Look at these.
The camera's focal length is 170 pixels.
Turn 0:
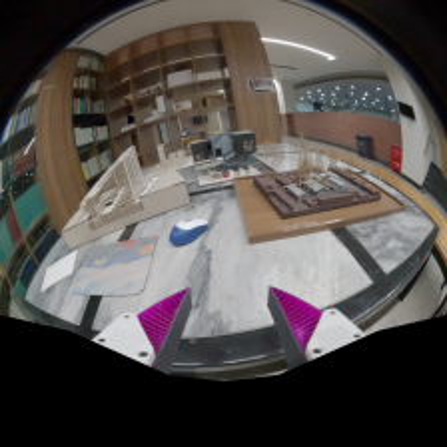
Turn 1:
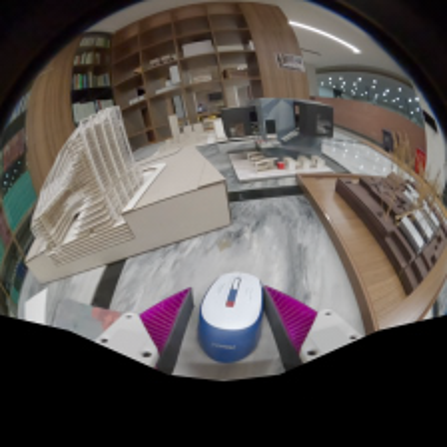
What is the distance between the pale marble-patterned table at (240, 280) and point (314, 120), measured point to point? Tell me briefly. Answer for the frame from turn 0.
Around 685.2cm, point to point.
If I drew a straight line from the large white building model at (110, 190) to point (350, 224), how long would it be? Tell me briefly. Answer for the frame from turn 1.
I'd say 40.2cm.
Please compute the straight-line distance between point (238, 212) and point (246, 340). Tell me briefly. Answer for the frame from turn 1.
It's about 25.2cm.
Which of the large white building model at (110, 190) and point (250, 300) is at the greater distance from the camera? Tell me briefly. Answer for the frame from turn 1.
The more distant is the large white building model at (110, 190).
